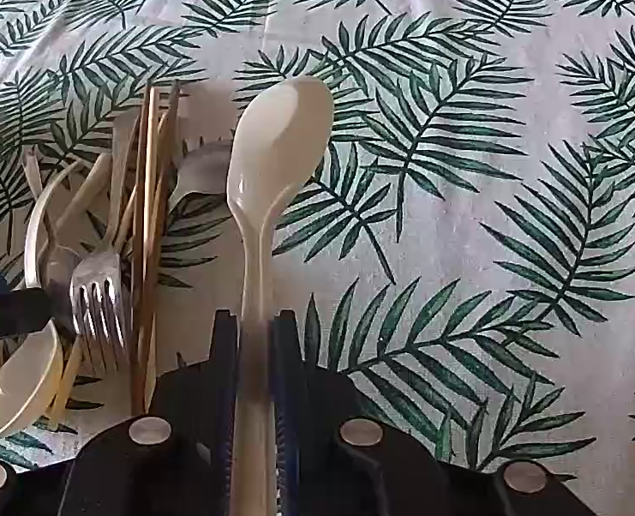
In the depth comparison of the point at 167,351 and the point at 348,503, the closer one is the point at 348,503.
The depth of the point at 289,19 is 34.6 centimeters.
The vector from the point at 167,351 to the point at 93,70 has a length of 23.2 centimeters.
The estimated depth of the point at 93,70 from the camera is 33.9 centimeters.
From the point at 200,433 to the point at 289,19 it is 32.8 centimeters.
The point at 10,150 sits 30.3 centimeters from the camera.
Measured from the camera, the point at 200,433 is 8.4 centimeters away.
